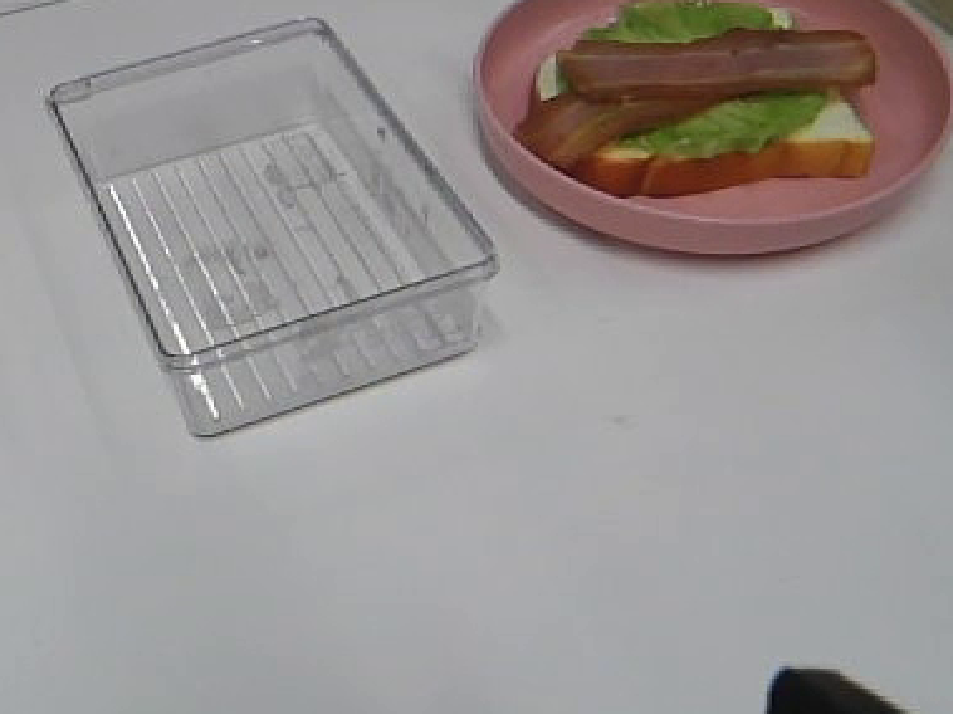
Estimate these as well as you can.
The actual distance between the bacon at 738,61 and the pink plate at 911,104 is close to 3 in.
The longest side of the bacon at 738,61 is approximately 5 in.
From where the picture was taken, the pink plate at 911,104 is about 22 in away.
